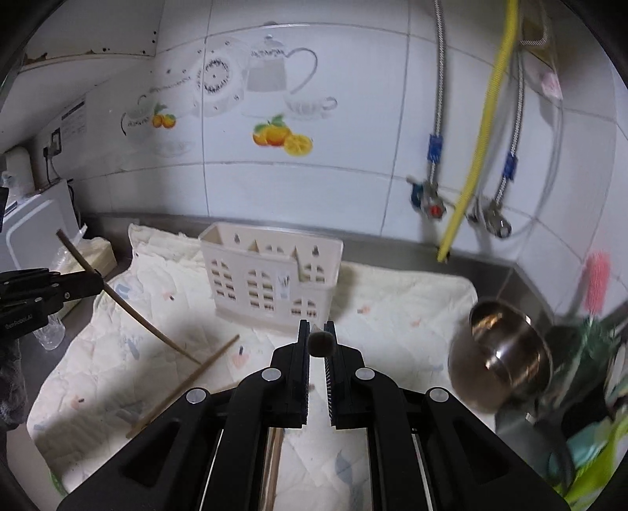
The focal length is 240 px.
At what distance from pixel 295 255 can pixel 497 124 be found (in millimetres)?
409

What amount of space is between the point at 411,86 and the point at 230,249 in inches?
13.96

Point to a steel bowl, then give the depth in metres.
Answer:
[506, 354], 0.307 metres

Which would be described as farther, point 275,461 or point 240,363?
point 240,363

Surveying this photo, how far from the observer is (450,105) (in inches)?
10.48

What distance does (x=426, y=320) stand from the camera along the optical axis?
0.402 m

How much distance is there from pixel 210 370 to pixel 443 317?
1.343 feet

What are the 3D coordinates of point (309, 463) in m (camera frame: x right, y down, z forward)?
(-0.004, 0.220, 0.206)

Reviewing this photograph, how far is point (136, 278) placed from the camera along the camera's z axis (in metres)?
0.418

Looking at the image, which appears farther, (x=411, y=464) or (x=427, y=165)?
(x=427, y=165)

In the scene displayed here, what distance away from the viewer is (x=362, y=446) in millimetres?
225

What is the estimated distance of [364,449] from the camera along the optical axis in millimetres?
221

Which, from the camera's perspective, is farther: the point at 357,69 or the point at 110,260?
the point at 110,260

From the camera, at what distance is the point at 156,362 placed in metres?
0.289

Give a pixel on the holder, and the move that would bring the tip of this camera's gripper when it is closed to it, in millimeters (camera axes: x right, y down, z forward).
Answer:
[251, 271], offset (-80, -31, 176)

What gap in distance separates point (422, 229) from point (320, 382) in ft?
1.000

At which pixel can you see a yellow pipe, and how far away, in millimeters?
(479, 157), 275 millimeters

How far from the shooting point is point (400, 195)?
0.371 meters

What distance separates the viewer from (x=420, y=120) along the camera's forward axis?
0.965 ft

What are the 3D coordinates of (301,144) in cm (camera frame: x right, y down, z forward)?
(-1.8, -19.5, 34.7)
